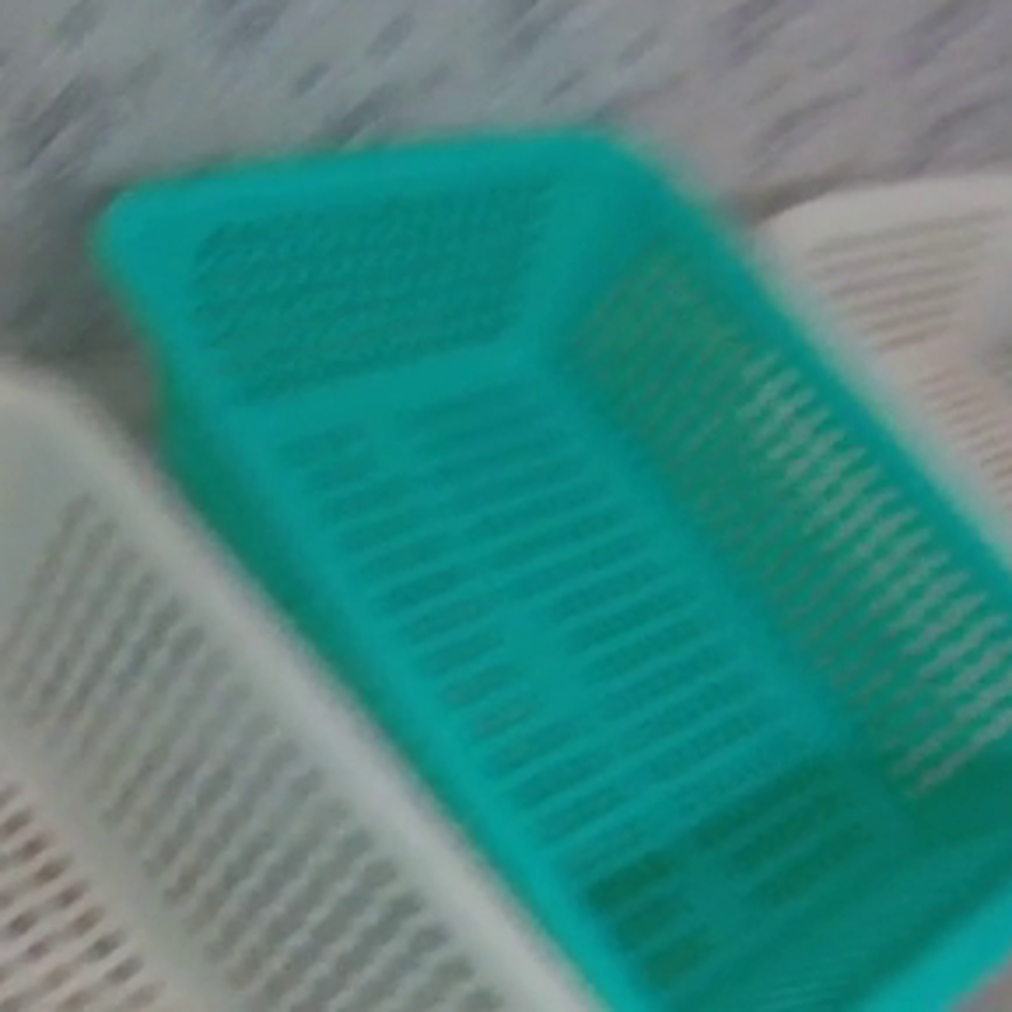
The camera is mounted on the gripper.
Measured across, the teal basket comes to 35.6 cm.
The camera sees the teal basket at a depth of 56.6 cm.
